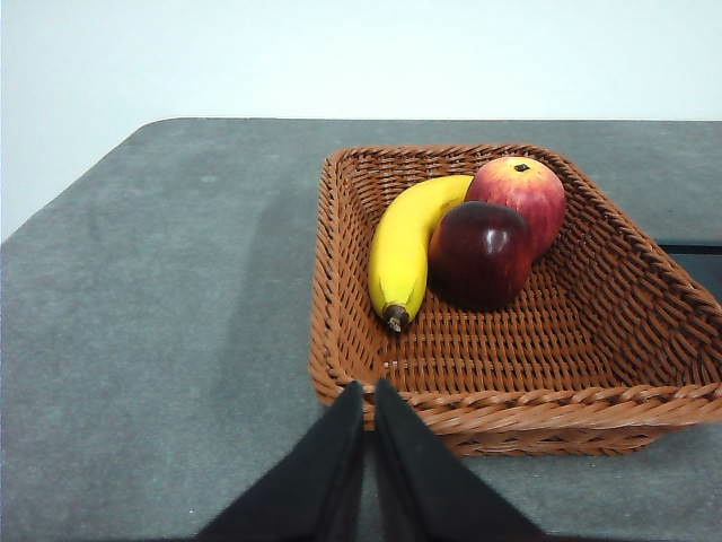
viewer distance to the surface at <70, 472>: 23.5 centimeters
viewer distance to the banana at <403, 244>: 31.4 centimeters
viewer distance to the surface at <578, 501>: 22.6 centimeters
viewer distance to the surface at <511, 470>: 23.9 centimeters
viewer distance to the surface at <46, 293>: 35.1 centimeters
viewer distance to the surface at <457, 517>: 7.0 centimeters
